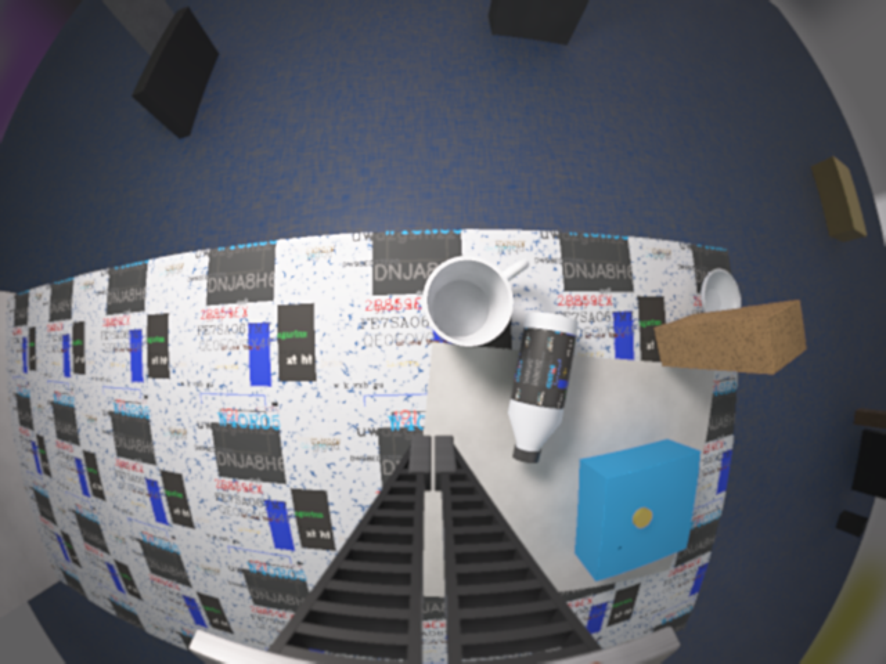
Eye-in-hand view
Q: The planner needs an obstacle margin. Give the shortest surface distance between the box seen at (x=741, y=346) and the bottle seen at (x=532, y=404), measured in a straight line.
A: around 13 centimeters
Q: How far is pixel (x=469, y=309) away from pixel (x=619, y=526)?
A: around 30 centimeters
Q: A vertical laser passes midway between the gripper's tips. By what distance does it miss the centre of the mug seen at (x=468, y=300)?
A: around 8 centimeters
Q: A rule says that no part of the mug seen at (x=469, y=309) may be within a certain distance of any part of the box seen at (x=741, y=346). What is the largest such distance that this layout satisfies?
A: around 20 centimeters
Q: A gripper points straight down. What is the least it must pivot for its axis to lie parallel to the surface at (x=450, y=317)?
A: around 90 degrees
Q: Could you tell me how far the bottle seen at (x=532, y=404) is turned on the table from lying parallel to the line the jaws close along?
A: around 80 degrees
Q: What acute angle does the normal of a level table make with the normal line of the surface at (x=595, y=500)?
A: around 90 degrees
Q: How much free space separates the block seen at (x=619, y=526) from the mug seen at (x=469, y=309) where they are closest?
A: around 19 centimeters
